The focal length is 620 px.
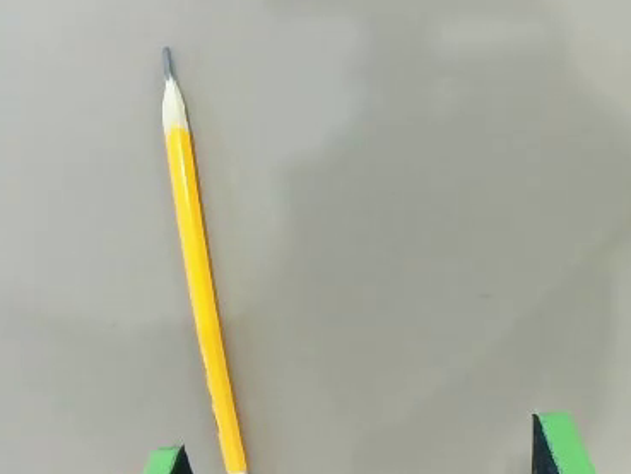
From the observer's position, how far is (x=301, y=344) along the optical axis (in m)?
0.201

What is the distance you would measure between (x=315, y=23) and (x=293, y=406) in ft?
0.409

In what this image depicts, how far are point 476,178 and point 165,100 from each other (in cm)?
9.7

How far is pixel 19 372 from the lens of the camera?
212 mm

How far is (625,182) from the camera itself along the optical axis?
0.179 m

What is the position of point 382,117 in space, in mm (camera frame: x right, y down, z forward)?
(19, -35, 180)

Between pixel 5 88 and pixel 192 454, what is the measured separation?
0.144 m

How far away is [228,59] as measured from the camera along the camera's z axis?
179mm

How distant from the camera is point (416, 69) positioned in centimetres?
17.6

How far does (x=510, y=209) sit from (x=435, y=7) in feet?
0.214

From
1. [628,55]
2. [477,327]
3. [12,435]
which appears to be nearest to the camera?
[628,55]

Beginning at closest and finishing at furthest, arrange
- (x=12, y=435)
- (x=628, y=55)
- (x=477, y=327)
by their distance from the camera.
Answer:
(x=628, y=55)
(x=477, y=327)
(x=12, y=435)

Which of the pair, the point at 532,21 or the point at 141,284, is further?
the point at 141,284

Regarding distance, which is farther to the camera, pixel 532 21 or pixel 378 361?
pixel 378 361

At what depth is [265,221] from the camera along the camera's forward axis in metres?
0.191

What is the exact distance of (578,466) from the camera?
0.362 feet

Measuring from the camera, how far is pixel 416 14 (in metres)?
0.172

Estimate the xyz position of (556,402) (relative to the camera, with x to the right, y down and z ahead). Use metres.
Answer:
(0.084, 0.057, 0.200)

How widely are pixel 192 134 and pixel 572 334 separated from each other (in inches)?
5.46

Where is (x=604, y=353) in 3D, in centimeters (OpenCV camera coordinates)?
(9.9, 3.9, 19.4)

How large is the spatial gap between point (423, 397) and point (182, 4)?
14.8 cm

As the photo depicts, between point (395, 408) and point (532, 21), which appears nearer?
point (532, 21)

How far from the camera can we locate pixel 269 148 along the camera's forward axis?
0.185 meters
